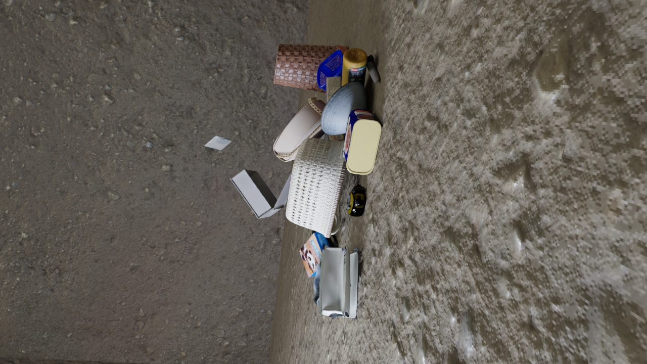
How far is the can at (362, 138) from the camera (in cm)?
96.5
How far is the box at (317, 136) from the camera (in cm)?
148.4
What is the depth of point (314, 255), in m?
1.298
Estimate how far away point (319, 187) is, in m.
1.099
